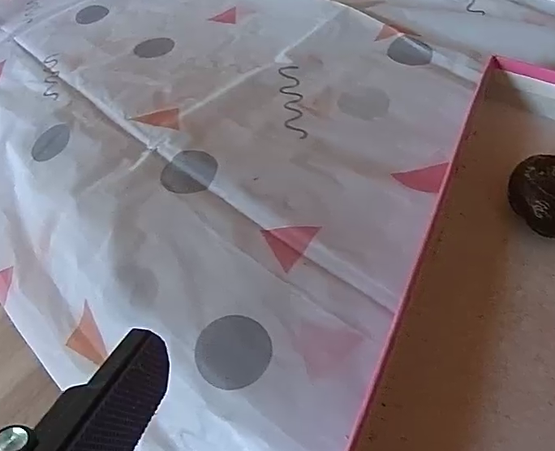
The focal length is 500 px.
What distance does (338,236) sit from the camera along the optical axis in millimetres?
216

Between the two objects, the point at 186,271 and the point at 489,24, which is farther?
the point at 489,24

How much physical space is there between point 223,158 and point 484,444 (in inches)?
7.02

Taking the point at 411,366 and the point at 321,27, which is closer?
the point at 411,366

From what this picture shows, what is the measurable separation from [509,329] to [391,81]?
0.171 meters

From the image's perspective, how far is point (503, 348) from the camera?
0.172 m

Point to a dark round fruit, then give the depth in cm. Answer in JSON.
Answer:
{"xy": [552, 195], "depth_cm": 18.6}

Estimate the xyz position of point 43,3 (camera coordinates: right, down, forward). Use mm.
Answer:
(-236, -203, 411)

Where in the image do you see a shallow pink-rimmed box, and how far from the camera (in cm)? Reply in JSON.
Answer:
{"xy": [445, 205], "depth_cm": 19.6}

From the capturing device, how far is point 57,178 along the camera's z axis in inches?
10.10

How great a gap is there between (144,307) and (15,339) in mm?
88

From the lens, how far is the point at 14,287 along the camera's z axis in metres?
0.238

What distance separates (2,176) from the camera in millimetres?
271

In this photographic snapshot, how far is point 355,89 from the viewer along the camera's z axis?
28.4 centimetres

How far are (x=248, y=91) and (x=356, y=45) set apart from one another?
83mm

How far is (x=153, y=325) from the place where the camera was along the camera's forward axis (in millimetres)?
199

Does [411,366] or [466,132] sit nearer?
[411,366]

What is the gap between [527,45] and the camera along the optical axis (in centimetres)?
29.7

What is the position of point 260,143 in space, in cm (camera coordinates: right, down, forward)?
(-0.9, -4.2, 25.8)
